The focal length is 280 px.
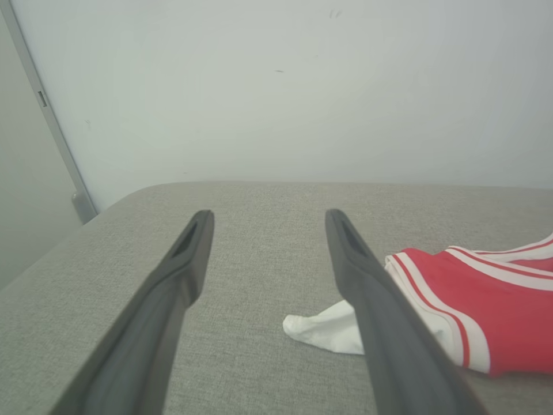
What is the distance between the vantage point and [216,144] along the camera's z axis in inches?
26.98

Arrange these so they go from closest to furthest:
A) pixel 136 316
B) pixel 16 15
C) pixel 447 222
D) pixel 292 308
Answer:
pixel 136 316
pixel 292 308
pixel 447 222
pixel 16 15

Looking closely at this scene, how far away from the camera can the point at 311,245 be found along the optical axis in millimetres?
316

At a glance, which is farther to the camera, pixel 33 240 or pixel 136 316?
pixel 33 240

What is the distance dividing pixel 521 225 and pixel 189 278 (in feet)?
1.272

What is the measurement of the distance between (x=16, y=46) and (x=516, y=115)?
1.097 meters

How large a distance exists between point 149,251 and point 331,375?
248 mm

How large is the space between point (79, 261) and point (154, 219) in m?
0.105

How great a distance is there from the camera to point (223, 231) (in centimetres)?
36.0

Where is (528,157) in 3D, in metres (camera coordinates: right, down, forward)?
(0.525, -0.103, 0.555)

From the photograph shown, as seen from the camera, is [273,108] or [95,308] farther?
[273,108]

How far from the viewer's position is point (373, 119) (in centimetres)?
57.9

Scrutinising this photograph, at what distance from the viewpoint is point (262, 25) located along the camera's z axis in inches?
20.98

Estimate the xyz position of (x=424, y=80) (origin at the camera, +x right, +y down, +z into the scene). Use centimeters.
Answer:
(28.6, -24.5, 52.4)

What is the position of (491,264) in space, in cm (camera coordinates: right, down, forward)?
(19.6, 5.2, 24.9)

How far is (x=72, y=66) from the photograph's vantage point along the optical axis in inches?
25.77

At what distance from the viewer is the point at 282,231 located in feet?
1.129

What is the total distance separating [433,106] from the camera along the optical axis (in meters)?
0.544

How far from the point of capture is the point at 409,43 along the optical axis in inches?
19.62

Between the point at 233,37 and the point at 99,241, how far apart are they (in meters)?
0.453

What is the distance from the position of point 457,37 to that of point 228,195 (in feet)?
1.621

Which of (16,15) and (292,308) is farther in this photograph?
(16,15)

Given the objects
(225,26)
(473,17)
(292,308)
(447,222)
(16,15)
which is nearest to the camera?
(292,308)
